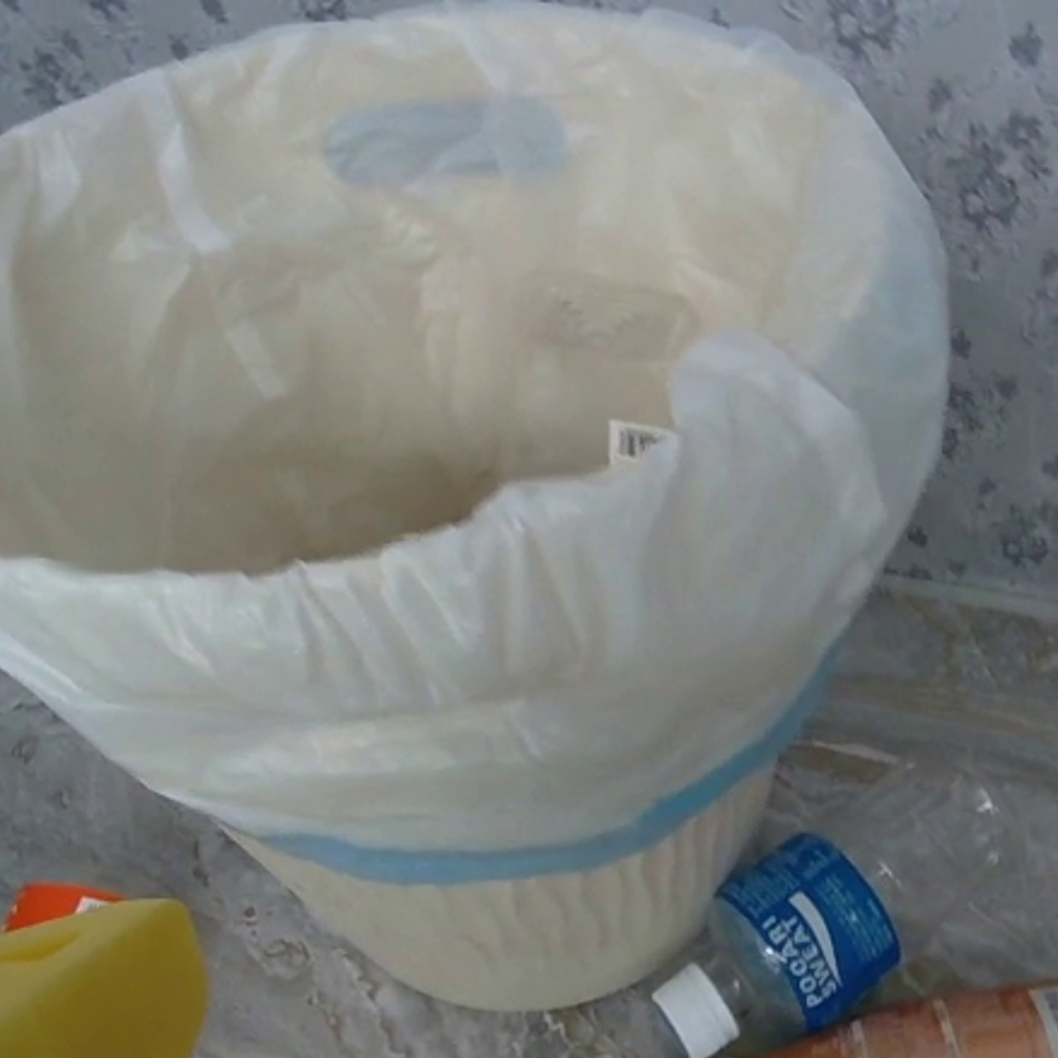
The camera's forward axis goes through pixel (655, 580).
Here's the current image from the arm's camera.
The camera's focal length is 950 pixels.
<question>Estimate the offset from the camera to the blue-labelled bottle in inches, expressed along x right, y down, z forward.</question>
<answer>(2.9, 4.7, 13.9)</answer>
